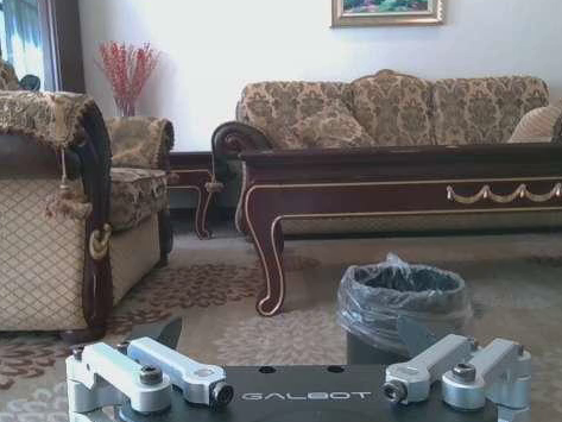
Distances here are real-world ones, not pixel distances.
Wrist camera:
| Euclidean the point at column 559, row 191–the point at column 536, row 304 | 0.37 m |
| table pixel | column 443, row 182 |
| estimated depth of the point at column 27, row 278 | 1.20 m |
